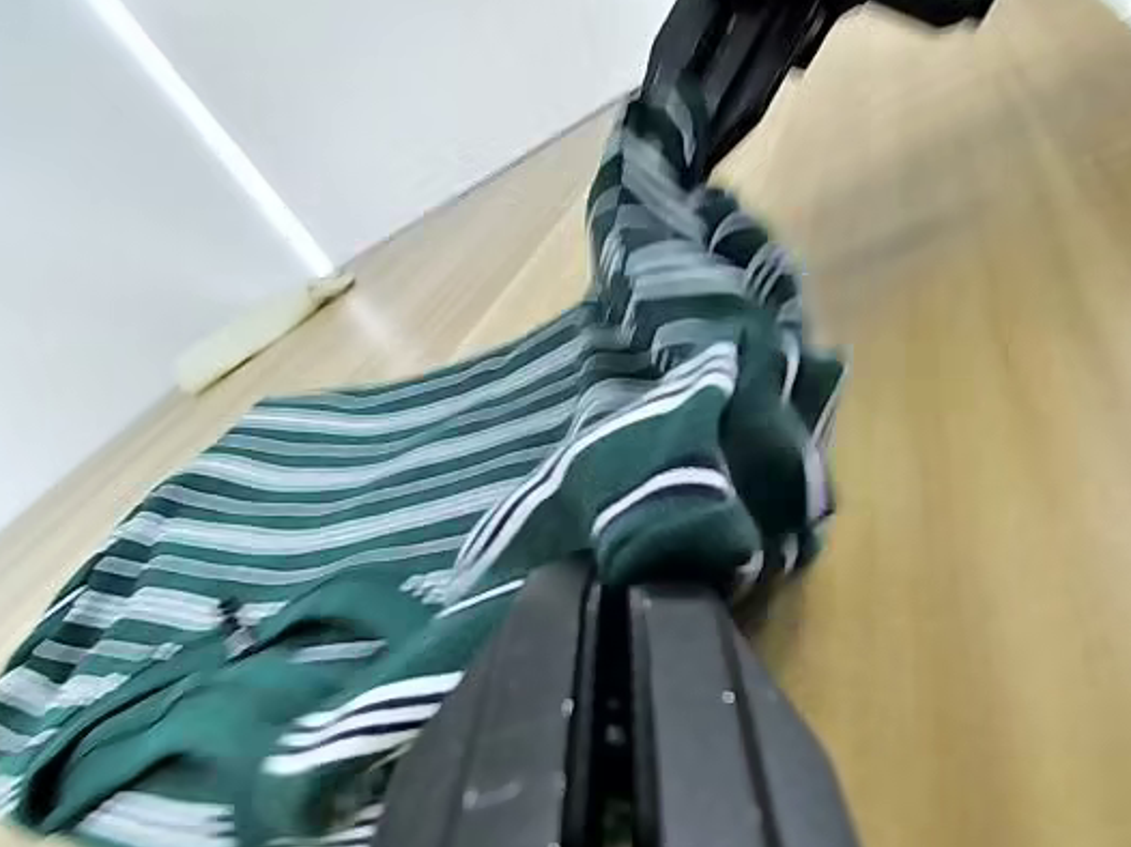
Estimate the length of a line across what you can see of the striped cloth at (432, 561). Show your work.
Actual size ≈ 25.3 cm
Endpoints: (88, 841), (794, 269)
Size in the image = sqrt((794 - 88)^2 + (841 - 269)^2) = 909 px
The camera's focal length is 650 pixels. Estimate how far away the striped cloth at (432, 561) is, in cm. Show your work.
Depth = focal length * actual size / size in the image = 650 * 25.3 / 909 = 18.1 cm
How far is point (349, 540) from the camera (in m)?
0.247
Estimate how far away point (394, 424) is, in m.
0.310
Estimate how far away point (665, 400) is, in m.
0.101
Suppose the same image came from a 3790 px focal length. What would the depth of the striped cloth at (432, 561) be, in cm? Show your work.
Depth = focal length * actual size / size in the image = 3790 * 25.3 / 909 = 105.5 cm
